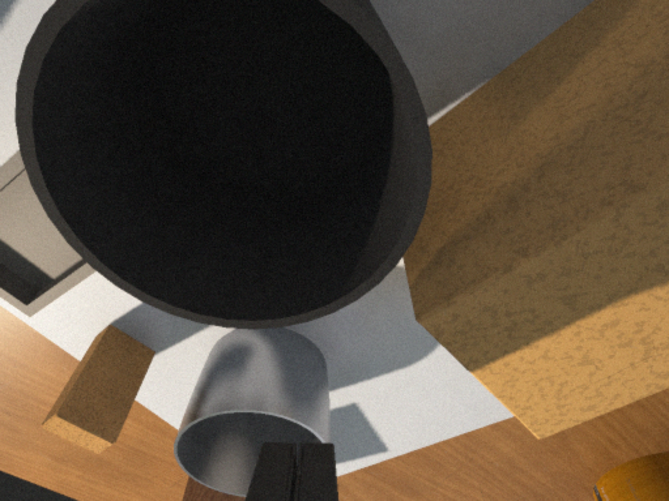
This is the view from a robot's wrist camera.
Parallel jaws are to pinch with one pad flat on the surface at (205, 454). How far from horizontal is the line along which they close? Around 2°.
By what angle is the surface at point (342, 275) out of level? Around 90°.
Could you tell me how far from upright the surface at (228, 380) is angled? Around 2°.
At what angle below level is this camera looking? Around 55°.
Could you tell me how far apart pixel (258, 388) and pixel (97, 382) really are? Around 0.074 meters.
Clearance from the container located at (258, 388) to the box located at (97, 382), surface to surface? Around 0.024 meters.
